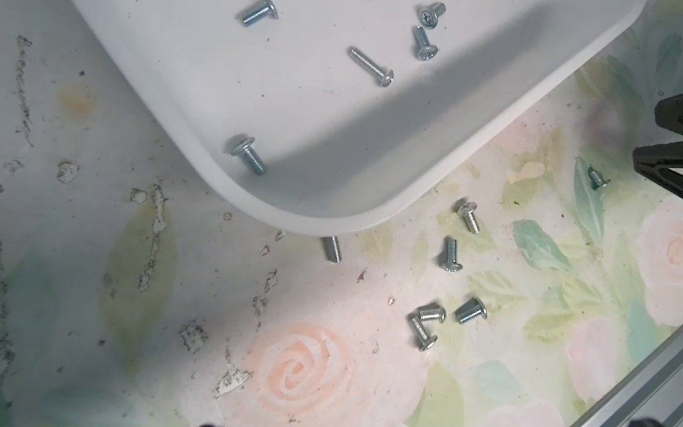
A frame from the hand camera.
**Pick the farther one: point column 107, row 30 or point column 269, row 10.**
point column 269, row 10

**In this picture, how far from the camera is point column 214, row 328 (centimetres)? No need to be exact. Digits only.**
20

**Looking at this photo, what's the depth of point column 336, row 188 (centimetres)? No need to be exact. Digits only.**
21

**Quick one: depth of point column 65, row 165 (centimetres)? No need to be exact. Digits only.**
19

